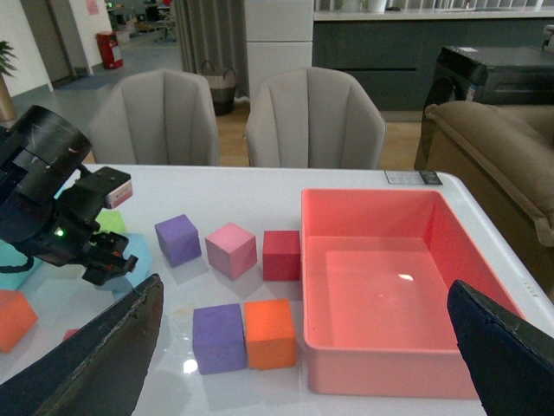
Between point (406,344) and the salmon bin at (381,196), the object deeper in the scene is the salmon bin at (381,196).
Point (81,145) lies at roughly 33 centimeters from the camera.
In camera coordinates, point (112,312) has a depth of 8 centimeters.
